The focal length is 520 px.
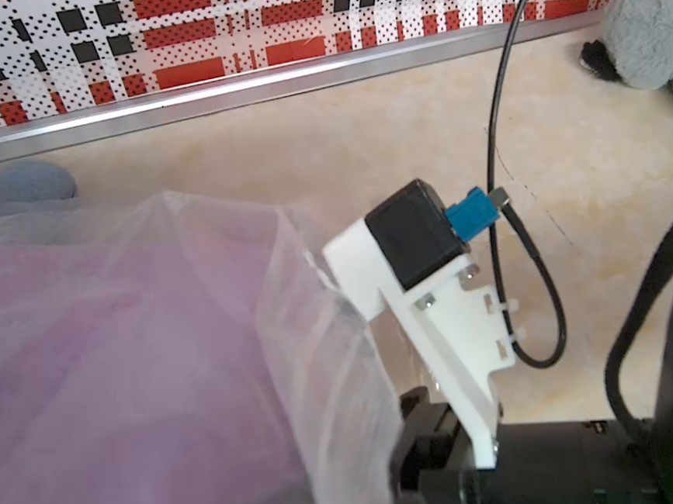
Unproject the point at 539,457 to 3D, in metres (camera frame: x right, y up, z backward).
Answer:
(0.065, -0.061, -0.164)

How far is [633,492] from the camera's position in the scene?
14.9 cm

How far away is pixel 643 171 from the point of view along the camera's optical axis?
0.50 m

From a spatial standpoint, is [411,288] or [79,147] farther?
[79,147]

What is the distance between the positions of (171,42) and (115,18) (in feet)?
0.18

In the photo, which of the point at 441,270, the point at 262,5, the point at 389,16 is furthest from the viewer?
the point at 389,16

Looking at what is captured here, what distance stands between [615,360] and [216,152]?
1.306 feet

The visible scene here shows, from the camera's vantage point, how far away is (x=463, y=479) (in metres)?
0.14

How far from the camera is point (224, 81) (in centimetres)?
54.5

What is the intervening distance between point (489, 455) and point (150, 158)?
410 millimetres

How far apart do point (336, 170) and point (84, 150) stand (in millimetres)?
225

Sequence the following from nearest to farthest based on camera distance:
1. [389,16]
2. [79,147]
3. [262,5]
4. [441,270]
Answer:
[441,270], [79,147], [262,5], [389,16]

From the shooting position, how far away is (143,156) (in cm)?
48.6

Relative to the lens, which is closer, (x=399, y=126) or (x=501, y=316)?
(x=501, y=316)

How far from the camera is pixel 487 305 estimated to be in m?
0.19

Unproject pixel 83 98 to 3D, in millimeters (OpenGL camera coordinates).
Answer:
(-245, 143, -531)

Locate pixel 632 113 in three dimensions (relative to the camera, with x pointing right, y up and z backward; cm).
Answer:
(32.7, 14.3, -54.2)

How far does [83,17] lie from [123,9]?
33 mm

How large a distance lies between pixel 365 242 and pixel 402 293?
2.2 centimetres

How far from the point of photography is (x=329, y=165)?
0.49 meters

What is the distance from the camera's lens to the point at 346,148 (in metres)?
0.50

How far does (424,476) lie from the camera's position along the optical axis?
14.9 centimetres
